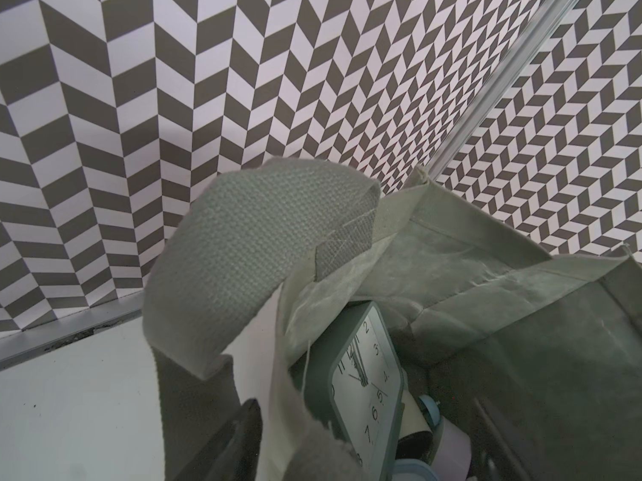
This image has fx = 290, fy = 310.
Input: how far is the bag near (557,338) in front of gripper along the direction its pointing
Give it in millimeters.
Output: 106 millimeters
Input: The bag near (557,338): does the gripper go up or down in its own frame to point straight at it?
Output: Down
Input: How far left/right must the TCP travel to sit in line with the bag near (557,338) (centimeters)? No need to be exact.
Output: Right 17 centimeters
